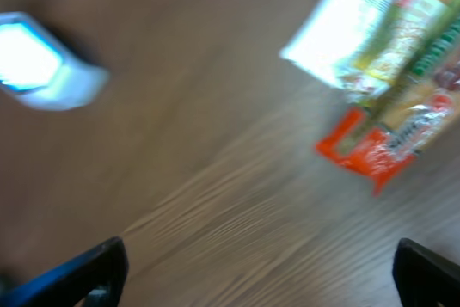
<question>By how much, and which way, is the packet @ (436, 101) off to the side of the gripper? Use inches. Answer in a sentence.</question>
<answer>Relative to the jaws, the side-to-side position of the packet @ (436, 101) is 6.6 inches to the right.</answer>
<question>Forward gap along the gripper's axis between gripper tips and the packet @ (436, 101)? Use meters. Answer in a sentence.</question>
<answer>Depth-wise, along the approach, the packet @ (436, 101) lies in front of the fingers by 0.190 meters.</answer>
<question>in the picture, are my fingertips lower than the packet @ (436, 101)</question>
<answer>Yes.</answer>
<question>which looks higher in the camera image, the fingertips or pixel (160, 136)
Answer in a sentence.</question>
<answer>Pixel (160, 136) is higher in the camera image.</answer>
